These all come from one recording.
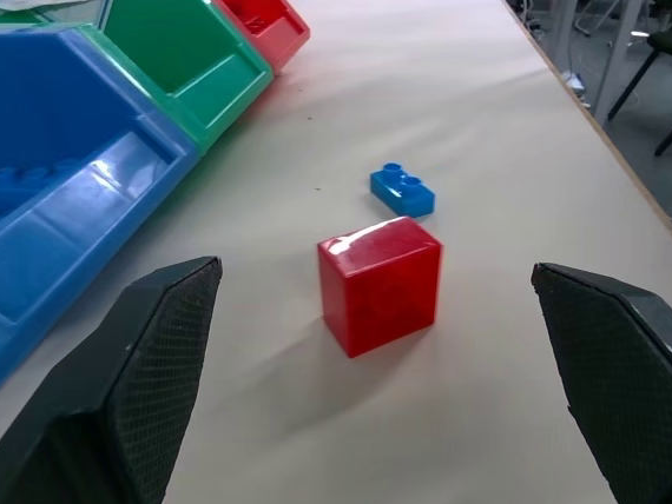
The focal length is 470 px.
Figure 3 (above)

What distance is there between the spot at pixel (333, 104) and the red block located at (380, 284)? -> ~0.235 meters
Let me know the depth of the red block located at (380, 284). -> It's about 0.135 meters away.
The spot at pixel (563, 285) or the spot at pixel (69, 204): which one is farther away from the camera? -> That's the spot at pixel (69, 204).
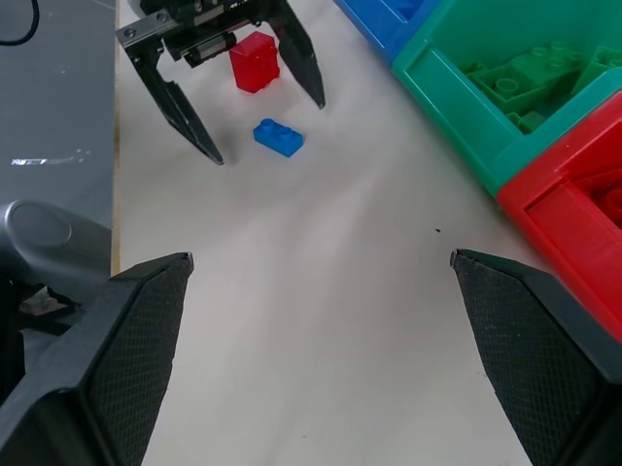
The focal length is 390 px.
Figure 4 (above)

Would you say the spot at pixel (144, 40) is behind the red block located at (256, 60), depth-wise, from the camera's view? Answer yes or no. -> No
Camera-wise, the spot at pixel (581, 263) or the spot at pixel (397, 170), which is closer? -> That would be the spot at pixel (581, 263).
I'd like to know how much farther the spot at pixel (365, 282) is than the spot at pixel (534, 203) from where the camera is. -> The spot at pixel (365, 282) is 0.028 meters farther back.
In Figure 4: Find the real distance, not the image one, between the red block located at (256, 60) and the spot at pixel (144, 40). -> Estimated: 0.091 meters.
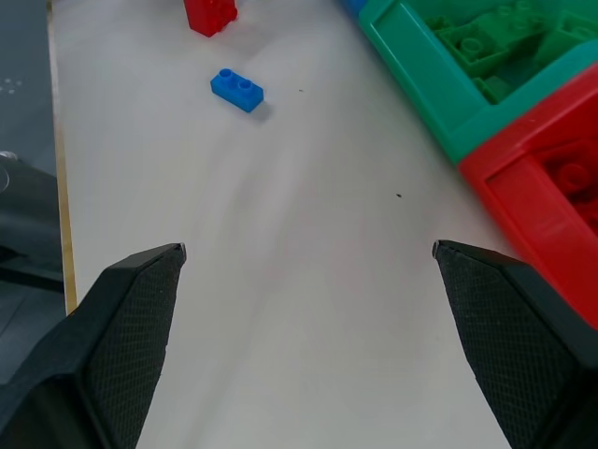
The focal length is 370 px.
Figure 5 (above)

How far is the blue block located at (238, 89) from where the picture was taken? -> 0.231 meters or so.
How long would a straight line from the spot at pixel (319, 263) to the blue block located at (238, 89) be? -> Best guess: 0.121 meters.
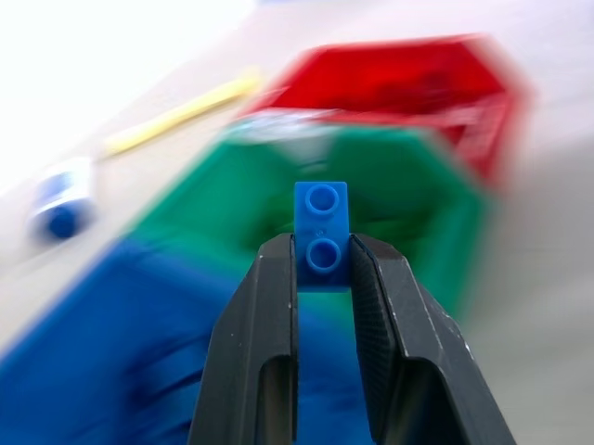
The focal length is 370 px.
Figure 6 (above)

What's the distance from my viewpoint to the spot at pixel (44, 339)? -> I'd estimate 0.186 meters.
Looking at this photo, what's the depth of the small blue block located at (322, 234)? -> Roughly 0.096 meters from the viewpoint.
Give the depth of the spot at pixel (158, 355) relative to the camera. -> The spot at pixel (158, 355) sits about 0.219 meters away.
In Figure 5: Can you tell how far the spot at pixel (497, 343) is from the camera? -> Its depth is about 0.074 meters.
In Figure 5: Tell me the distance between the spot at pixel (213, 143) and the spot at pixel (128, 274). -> Around 0.167 meters, point to point.
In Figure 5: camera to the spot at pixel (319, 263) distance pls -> That's 0.195 meters.
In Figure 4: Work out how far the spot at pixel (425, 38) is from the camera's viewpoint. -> About 0.235 meters from the camera.
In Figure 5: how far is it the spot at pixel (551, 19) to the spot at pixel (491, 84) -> approx 0.080 meters
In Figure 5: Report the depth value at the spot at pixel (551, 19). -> About 0.248 meters from the camera.
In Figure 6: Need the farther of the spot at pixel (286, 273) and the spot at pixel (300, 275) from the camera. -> Farther: the spot at pixel (300, 275)
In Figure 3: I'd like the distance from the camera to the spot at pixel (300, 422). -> About 0.129 meters.
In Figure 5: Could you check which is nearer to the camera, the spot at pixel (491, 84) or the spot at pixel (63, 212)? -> The spot at pixel (63, 212), by the look of it.
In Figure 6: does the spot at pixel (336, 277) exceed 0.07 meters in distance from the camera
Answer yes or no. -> Yes
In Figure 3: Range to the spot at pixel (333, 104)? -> 0.338 meters, roughly.
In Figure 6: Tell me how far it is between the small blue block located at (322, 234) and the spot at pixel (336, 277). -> Best guess: 0.012 meters.
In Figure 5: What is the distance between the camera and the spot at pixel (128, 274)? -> About 0.072 meters.
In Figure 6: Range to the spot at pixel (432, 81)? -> 0.307 meters.
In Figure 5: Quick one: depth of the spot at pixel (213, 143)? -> About 0.227 meters.
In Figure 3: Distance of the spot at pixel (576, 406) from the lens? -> 0.084 meters or so.
